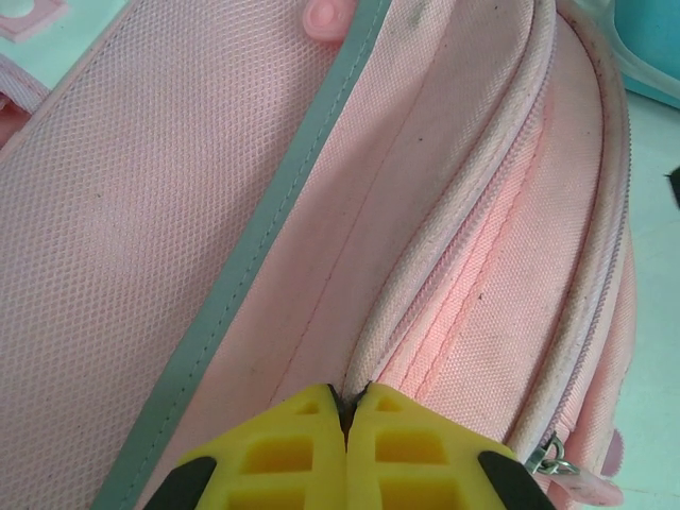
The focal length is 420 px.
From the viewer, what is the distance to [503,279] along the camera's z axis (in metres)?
0.112

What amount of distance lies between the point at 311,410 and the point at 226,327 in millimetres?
47

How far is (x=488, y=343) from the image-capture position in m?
0.109

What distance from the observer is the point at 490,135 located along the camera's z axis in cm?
10.1

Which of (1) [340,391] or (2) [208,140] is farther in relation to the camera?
(2) [208,140]

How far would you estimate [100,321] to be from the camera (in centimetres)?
11.2

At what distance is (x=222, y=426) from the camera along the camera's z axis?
0.113 m

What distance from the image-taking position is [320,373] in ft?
0.331

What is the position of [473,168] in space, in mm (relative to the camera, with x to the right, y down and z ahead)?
(31, -20, 99)

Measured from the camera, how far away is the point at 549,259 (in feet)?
0.381

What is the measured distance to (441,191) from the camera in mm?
99

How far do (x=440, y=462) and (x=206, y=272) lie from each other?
0.268ft

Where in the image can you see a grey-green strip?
(234,281)

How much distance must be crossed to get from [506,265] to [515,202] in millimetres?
18

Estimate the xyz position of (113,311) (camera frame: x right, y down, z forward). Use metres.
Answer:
(-0.062, 0.016, 0.113)

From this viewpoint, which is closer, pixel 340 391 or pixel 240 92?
pixel 340 391

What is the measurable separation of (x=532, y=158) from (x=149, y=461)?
0.133 meters
